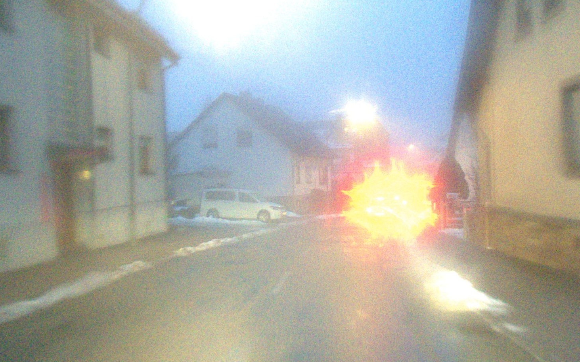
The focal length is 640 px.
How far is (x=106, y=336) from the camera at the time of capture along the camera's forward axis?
7.19 metres

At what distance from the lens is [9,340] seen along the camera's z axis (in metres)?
7.06

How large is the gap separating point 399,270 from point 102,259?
671 cm

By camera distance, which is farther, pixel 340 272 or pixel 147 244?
pixel 147 244

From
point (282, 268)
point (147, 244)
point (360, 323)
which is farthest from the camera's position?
point (147, 244)

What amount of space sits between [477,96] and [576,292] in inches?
373

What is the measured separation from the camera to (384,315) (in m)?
8.51

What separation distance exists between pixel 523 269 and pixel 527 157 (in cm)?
332

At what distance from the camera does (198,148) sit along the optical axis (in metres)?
48.5

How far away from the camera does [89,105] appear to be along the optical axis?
16413mm

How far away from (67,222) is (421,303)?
383 inches

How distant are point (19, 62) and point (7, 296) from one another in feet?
16.6

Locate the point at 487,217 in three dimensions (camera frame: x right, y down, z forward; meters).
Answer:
(5.43, 0.96, 17.38)

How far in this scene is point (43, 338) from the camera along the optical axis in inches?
285

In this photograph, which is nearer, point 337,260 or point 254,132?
point 337,260

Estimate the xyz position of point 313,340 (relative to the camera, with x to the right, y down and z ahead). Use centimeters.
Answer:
(26, 168, 701)

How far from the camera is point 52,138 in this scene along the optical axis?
14.5m

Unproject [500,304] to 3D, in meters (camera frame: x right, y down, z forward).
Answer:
(3.01, 1.69, 9.05)

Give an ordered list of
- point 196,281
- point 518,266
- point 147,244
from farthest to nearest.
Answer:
1. point 147,244
2. point 518,266
3. point 196,281

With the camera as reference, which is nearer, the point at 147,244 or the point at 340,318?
the point at 340,318

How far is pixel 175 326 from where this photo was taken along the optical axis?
7.62 meters

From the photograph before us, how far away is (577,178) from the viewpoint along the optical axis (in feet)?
37.9

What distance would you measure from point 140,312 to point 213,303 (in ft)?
3.58
